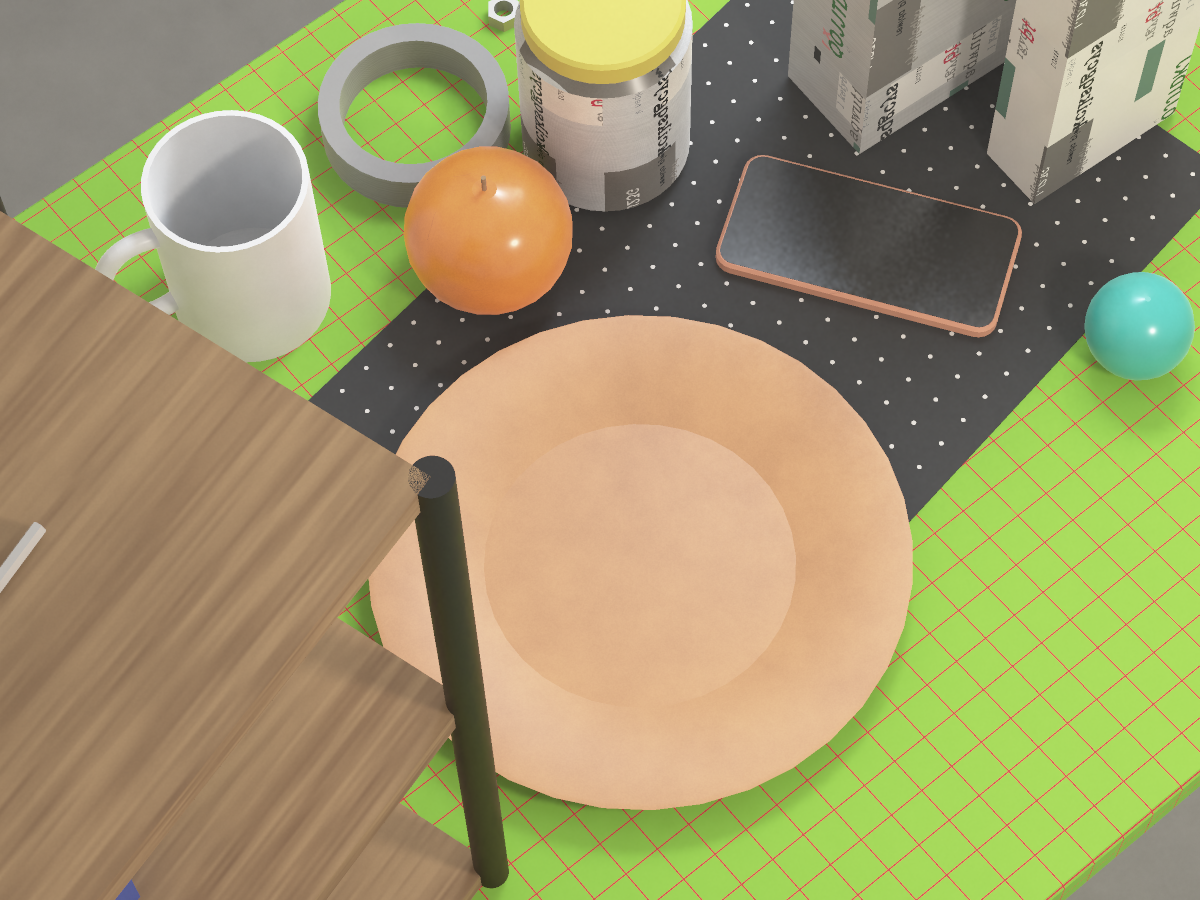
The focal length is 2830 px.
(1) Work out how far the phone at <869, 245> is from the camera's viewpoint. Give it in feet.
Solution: I'd estimate 4.7 feet.
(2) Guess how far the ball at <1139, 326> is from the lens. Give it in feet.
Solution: It's roughly 4.4 feet from the lens.
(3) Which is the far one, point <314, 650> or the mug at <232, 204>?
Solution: The mug at <232, 204> is the more distant one.
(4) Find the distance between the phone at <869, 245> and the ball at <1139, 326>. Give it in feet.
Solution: 0.5 feet or so.
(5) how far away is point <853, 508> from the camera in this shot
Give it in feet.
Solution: The depth is 4.4 feet.
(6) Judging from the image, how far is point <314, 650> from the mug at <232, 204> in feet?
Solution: About 1.2 feet.
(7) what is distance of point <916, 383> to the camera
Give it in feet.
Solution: Its depth is about 4.6 feet.
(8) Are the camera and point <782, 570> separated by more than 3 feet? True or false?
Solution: True.
